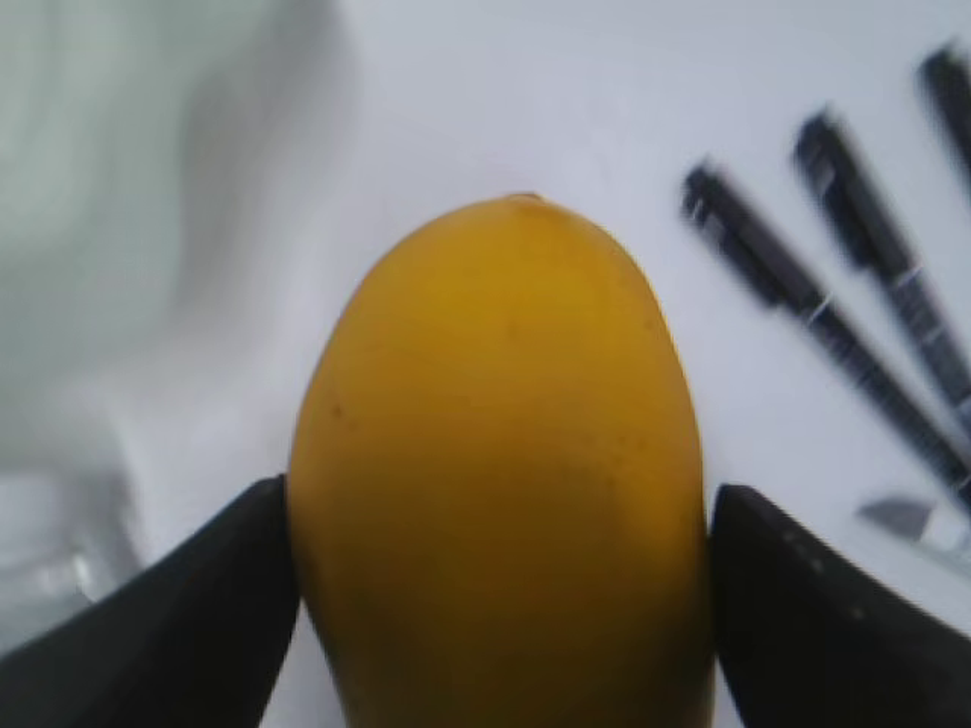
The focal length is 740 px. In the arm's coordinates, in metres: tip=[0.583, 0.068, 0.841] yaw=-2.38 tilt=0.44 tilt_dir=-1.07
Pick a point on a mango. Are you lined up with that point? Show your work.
Mango: at (501, 457)
Going straight down, the gripper lands at: (502, 557)
Error right in the picture ~ -0.005 m
Error up in the picture ~ 0.020 m
Picture right, in the arm's axes = (cos(yaw), sin(yaw)) = (cos(-2.38), sin(-2.38)) = (-0.724, -0.690)
Picture up, in the arm's axes = (-sin(yaw), cos(yaw)) = (0.690, -0.724)
Move = error right * picture right + error up * picture up = -0.005 * (-0.724, -0.690) + 0.020 * (0.690, -0.724) = (0.017, -0.011) m
Goal = tip + move = (0.583, 0.068) + (0.017, -0.011) = (0.600, 0.057) m
Length of the move = sqrt(0.017**2 + (-0.011)**2) = 0.02025 m
Lined up (within 0.02 m)? 0.02025 >= 0.02, so no
